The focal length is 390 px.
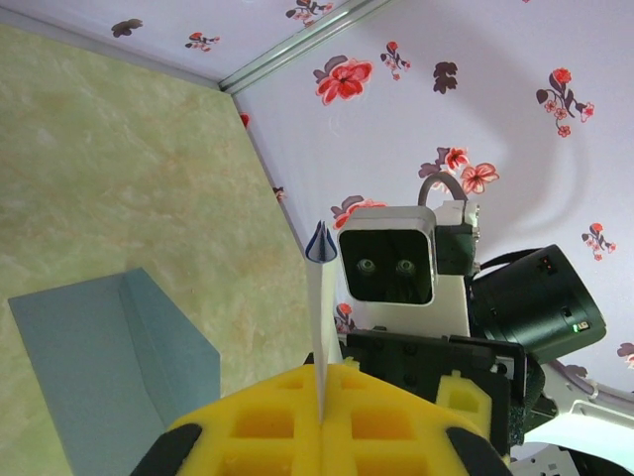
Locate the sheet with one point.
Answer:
(319, 317)

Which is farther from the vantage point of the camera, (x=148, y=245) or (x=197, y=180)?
(x=197, y=180)

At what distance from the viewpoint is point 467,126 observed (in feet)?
2.406

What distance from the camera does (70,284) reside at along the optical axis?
1.087 ft

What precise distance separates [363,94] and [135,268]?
558 mm

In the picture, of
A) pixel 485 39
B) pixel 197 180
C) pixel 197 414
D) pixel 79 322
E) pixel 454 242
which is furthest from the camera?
pixel 485 39

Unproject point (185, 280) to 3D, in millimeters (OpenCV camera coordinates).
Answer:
(-157, 51, 464)

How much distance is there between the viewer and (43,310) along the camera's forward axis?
30.2 cm

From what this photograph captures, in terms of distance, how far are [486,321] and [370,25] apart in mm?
677

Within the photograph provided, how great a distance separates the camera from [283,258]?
0.731 meters

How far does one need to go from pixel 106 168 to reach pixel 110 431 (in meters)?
0.262

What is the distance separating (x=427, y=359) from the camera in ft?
0.585

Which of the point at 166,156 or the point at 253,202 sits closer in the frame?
the point at 166,156

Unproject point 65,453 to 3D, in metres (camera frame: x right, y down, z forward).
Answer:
(-0.182, 0.156, 0.279)

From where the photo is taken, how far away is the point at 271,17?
652 mm

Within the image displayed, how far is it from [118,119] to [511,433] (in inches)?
19.40

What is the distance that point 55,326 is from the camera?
0.307 m

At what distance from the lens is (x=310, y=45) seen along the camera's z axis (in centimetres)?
76.2
